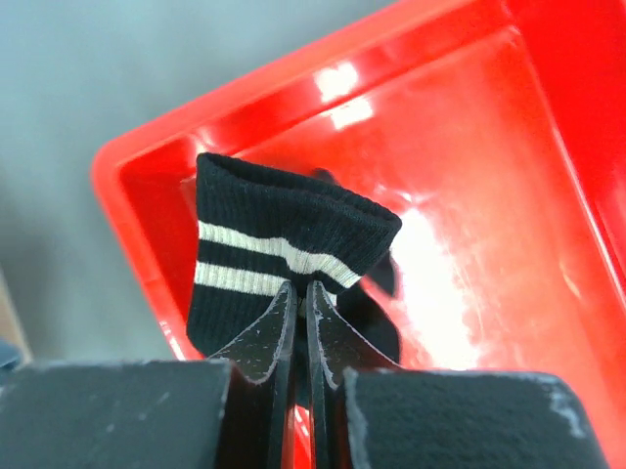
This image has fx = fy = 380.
Estimate the distance between the camera and the spot at (x=532, y=176). Answer: 264 millimetres
How far does the spot at (x=280, y=320) lie from the point of view of this shot? Answer: 101 millimetres
Which has the larger distance to the camera, the spot at (x=76, y=254) or the spot at (x=380, y=243)? Answer: The spot at (x=76, y=254)
Ranking the spot at (x=257, y=181) and the spot at (x=572, y=248) by distance from the camera, which comes out farther? Answer: The spot at (x=572, y=248)
At what distance from the camera does the spot at (x=197, y=33) appear? Answer: 268 millimetres
Distance between the spot at (x=257, y=181) and the spot at (x=197, y=33) please Answer: 192 millimetres
